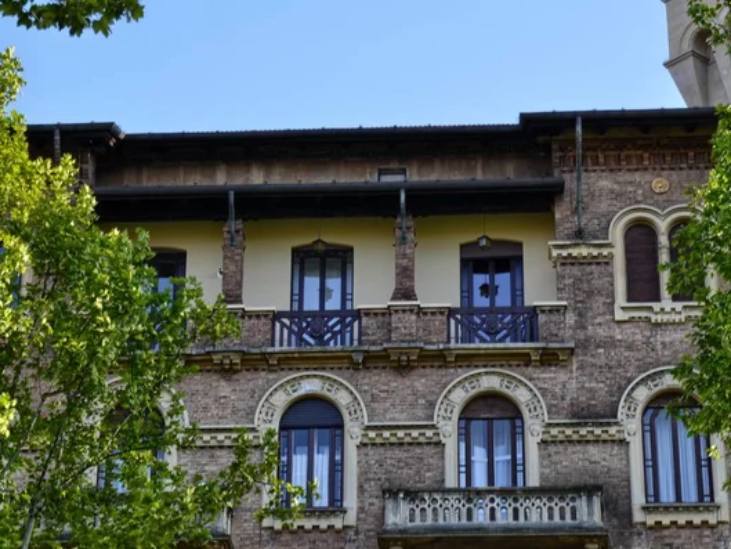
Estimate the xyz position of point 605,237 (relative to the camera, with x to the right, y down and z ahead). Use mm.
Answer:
(4663, -724, 37610)

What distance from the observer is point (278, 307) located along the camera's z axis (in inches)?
1494

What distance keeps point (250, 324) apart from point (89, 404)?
31.0ft

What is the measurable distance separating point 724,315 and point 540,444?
386 inches

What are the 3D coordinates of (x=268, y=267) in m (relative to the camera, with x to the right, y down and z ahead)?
(-1.91, -0.14, 38.37)

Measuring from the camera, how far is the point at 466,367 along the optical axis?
3664 cm

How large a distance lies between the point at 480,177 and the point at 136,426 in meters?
12.6

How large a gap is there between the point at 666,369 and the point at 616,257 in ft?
8.27

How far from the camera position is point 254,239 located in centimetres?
3852

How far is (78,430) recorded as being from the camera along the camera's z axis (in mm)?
28044

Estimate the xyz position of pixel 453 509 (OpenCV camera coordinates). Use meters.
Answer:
(1.59, 4.22, 34.83)

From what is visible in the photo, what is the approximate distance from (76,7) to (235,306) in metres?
18.5

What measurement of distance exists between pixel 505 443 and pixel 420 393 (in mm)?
1834

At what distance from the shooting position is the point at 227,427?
36404 millimetres

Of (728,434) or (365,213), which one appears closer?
(728,434)

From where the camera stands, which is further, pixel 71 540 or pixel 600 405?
pixel 600 405

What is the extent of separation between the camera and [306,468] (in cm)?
3629

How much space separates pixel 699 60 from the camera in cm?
4832

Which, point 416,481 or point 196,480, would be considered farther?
point 416,481

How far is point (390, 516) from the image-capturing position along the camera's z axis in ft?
114

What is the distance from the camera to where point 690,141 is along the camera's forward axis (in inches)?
1500
